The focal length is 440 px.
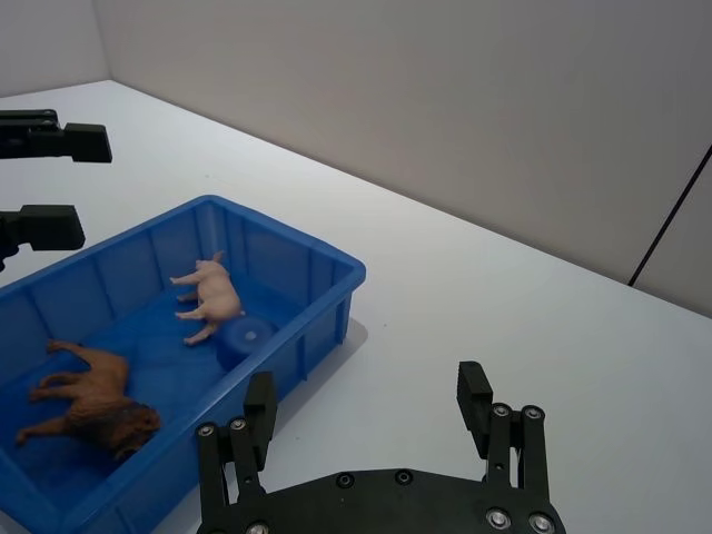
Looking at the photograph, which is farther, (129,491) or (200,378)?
(200,378)

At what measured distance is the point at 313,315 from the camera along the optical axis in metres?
0.289

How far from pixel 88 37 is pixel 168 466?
0.868 m

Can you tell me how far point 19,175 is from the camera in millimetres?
554

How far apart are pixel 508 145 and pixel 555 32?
0.367 ft

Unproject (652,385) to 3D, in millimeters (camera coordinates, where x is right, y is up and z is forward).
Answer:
(241, -95, 349)

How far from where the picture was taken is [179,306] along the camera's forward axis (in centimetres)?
37.7

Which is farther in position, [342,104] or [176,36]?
[176,36]

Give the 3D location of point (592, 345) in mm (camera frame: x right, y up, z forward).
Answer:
(210, -69, 382)

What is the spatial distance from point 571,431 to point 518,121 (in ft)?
0.999

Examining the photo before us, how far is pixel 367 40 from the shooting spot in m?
0.514

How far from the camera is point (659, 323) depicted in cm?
40.9

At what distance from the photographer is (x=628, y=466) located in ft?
0.959

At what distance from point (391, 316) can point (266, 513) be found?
0.293 meters

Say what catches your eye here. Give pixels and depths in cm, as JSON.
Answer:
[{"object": "small blue cylinder", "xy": [246, 339], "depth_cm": 31.7}, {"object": "pink pig", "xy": [213, 296], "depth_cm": 35.2}]

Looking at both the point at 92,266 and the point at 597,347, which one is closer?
the point at 92,266

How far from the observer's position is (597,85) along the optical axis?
0.397 meters

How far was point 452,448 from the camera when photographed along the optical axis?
29.6 centimetres
